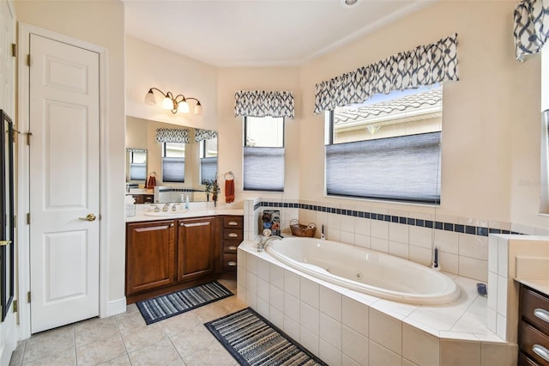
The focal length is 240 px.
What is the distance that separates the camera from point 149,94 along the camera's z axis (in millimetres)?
2750

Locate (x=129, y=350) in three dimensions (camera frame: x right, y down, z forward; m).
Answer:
(-1.07, 1.24, 1.76)

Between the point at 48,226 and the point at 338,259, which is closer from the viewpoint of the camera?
the point at 48,226

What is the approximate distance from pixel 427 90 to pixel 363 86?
602 mm

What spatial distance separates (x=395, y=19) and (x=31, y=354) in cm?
408

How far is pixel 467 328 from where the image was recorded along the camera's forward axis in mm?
1307

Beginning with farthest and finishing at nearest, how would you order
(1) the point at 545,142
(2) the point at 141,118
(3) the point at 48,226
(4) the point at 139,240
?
(2) the point at 141,118, (4) the point at 139,240, (3) the point at 48,226, (1) the point at 545,142

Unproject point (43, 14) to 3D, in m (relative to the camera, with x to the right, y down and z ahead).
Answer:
(-1.80, -1.31, 1.86)

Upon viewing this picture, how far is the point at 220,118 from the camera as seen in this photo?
132 inches

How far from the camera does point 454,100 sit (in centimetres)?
201

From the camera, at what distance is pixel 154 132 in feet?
9.62

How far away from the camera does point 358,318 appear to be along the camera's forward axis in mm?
1514

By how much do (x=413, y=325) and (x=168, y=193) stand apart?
2.84 metres

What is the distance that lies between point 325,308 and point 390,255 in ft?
3.27

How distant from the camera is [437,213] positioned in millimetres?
2098

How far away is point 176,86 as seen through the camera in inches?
120

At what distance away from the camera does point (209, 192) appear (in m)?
3.32

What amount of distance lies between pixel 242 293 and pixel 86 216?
1613 mm

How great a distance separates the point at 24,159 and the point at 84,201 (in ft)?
1.61

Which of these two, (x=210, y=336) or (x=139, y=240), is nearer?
(x=210, y=336)

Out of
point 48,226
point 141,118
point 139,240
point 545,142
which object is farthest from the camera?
point 141,118

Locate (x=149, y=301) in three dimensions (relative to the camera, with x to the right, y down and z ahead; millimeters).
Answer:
(-1275, 1214, 2443)

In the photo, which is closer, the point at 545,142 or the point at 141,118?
the point at 545,142
